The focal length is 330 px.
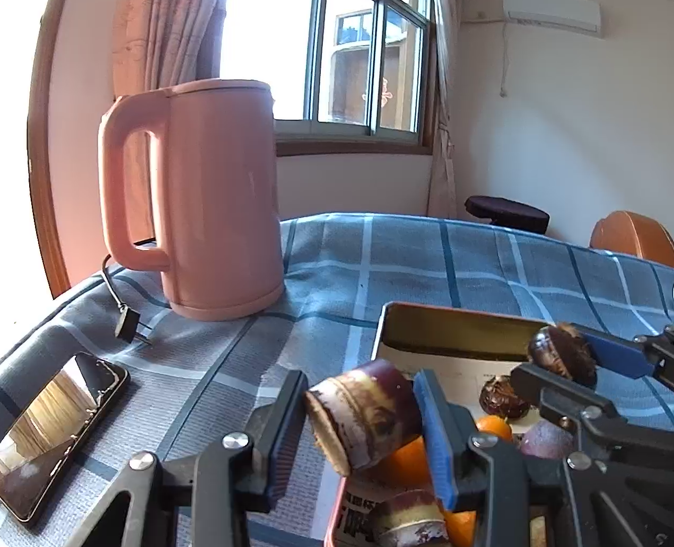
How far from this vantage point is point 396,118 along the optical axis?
2.053 meters

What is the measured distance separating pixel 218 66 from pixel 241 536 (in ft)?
3.924

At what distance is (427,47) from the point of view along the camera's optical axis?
74.63 inches

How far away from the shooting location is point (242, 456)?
7.1 cm

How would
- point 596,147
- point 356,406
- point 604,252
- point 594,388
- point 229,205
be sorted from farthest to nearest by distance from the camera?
point 596,147 > point 604,252 > point 229,205 > point 594,388 > point 356,406

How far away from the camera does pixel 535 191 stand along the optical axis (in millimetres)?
2117

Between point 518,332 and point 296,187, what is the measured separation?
124.4 centimetres

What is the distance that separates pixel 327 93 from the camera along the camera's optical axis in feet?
4.787

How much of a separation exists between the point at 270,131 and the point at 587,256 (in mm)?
478

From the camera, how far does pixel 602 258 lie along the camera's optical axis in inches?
15.36

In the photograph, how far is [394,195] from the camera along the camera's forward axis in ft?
6.670

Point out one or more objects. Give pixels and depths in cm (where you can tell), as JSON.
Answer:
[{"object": "blue checked cloth", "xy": [423, 257], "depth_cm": 39.6}, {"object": "phone", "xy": [55, 432]}, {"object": "tin box", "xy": [454, 313], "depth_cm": 23.9}, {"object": "pink kettle", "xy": [199, 200], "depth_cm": 27.1}]

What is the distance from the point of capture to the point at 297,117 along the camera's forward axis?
1.365m

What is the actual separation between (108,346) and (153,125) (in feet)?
0.666

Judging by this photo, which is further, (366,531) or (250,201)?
(250,201)

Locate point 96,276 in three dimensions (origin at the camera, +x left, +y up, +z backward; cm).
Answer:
(29.6, 0.2, -31.8)

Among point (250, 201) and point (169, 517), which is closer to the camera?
point (169, 517)

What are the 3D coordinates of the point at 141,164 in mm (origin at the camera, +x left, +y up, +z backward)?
(540, 308, -740)
